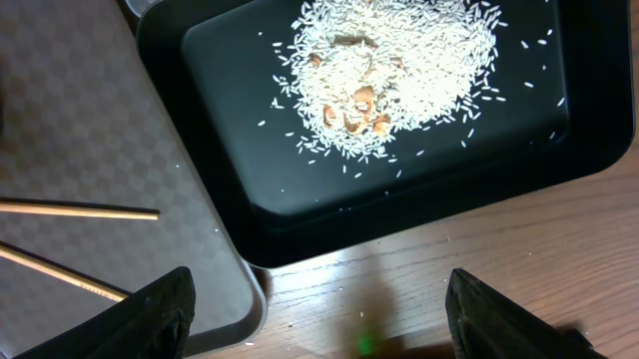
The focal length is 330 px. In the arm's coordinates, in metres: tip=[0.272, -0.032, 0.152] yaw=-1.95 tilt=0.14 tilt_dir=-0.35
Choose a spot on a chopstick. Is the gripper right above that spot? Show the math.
Chopstick: pixel (58, 274)
Where the gripper would land: (318, 161)
Offset right in the picture ≈ -0.236 m
Offset up in the picture ≈ -0.109 m
Picture right, in the arm's axes = (cos(yaw), sin(yaw)) = (cos(-1.95), sin(-1.95)) = (-0.370, -0.929)
Picture up, in the arm's axes = (-sin(yaw), cos(yaw)) = (0.929, -0.370)
Move = offset right · picture right + offset up · picture up = -0.236 · (-0.370, -0.929) + (-0.109) · (0.929, -0.370) = (-0.014, 0.260) m
Target = tip + move = (0.272, -0.032) + (-0.014, 0.260) = (0.258, 0.228) m
Length of the move = √((-0.014)² + 0.260²) = 0.260 m
Lined up (within 0.02 m)? 0.260 ≥ 0.02, so no
